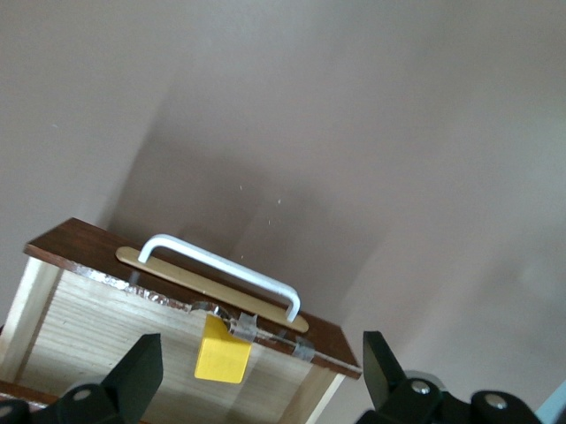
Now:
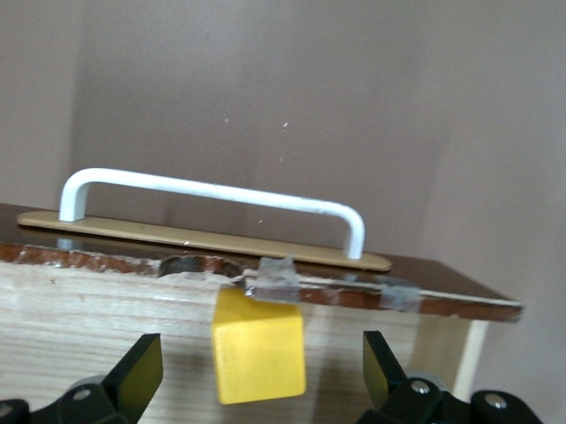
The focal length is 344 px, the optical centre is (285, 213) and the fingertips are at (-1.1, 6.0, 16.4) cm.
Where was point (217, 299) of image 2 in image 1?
[208, 318]
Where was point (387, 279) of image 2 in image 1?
[301, 340]
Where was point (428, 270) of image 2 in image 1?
[329, 335]
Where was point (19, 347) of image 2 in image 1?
[80, 311]
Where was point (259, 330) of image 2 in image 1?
[227, 346]
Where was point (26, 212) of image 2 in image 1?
[119, 247]
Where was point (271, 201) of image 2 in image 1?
[256, 280]
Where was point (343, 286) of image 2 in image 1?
[277, 340]
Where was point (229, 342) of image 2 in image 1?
[209, 347]
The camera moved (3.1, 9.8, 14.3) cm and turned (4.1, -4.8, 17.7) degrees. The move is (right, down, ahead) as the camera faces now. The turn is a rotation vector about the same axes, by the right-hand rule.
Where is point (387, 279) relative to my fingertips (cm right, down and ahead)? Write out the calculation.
Same point in image 1: (301, 340)
Lens distortion: small
With the camera's turn undone = (301, 340) rotated by (-4.1, 4.8, -17.7) degrees = (374, 354)
Disparity in y = 354 - 279 = 75 px
Pixels from centre = 354 - 213 = 141 px
Depth = (focal length * move down - pixels from centre * move ahead) / disparity = (344 * 9.8 - 141 * 14.3) / 75 = (3371.2 - 2016.3) / 75 = 1354.9 / 75 = 18.1 cm
Right of the camera = (x - centre x) * depth / focal length = (387 - 285) * 18.1 / 344 = 5.4 cm
Down from the camera = (y - centre y) * depth / focal length = (279 - 213) * 18.1 / 344 = 3.5 cm
Offset = (right, down, depth) - fingertips = (5.4, 3.5, 18.1) - (-1.1, 6.0, 16.4) = (6.5, -2.5, 1.7) cm
Between the fingers? no
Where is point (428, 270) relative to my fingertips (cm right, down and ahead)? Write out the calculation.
Same point in image 1: (329, 335)
Lens distortion: small
With the camera's turn undone = (329, 335) rotated by (-4.1, 4.8, -17.7) degrees = (401, 341)
Disparity in y = 341 - 270 = 71 px
Pixels from centre = 341 - 213 = 128 px
Depth = (focal length * move down - pixels from centre * move ahead) / disparity = (344 * 9.8 - 128 * 14.3) / 71 = (3371.2 - 1830.4) / 71 = 1540.8 / 71 = 21.7 cm
Right of the camera = (x - centre x) * depth / focal length = (428 - 285) * 21.7 / 344 = 9.0 cm
Down from the camera = (y - centre y) * depth / focal length = (270 - 213) * 21.7 / 344 = 3.6 cm
Offset = (right, down, depth) - fingertips = (9.0, 3.6, 21.7) - (-1.1, 6.0, 16.4) = (10.1, -2.4, 5.3) cm
Between the fingers? no
